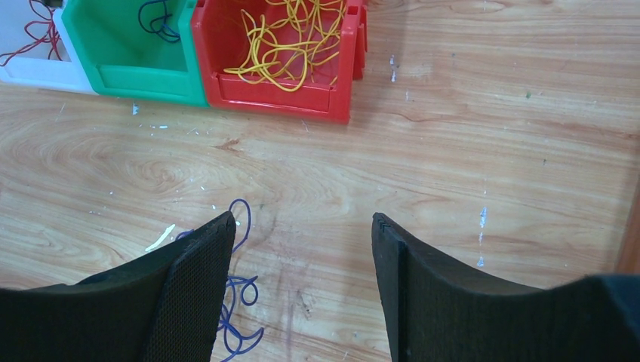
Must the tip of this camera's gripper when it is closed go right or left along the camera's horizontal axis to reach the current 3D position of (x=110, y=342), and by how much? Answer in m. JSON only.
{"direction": "left", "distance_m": 0.032}

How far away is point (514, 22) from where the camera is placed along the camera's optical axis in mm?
268

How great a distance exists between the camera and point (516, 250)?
0.225 metres

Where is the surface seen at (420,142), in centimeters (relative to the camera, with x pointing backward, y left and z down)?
(-25.8, -8.2, -2.9)

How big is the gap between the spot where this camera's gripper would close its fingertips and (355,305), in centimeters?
11.9

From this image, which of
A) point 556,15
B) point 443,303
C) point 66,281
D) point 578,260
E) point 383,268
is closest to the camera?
point 443,303

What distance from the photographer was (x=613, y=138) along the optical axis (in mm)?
230

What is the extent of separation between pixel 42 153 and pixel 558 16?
499mm

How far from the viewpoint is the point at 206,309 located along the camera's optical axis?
0.357ft

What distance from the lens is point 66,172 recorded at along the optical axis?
0.322 m

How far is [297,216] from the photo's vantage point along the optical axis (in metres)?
0.262

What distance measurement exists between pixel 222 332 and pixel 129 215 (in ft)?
0.450

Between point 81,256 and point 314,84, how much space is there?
262 millimetres

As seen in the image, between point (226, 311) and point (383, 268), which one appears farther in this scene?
point (226, 311)

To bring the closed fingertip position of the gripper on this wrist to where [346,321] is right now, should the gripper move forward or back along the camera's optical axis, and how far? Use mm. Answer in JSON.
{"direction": "forward", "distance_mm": 86}

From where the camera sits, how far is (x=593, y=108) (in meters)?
0.238

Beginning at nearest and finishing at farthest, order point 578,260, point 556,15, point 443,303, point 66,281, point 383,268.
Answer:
point 443,303, point 383,268, point 578,260, point 556,15, point 66,281

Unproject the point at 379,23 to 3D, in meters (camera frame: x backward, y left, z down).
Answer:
(-0.294, -0.057, -0.142)

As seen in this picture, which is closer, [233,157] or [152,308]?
[152,308]

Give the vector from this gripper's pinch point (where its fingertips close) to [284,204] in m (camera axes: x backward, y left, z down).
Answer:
(-0.118, 0.021, 0.002)

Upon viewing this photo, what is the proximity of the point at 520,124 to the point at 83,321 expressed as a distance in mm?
281

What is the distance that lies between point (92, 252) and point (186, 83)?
0.177m

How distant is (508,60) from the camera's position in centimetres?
26.0

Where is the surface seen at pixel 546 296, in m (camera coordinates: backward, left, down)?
(-0.041, -0.029, 0.015)

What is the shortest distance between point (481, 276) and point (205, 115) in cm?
28.2

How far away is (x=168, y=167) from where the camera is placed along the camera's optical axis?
299 mm

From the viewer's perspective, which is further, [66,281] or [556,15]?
[66,281]
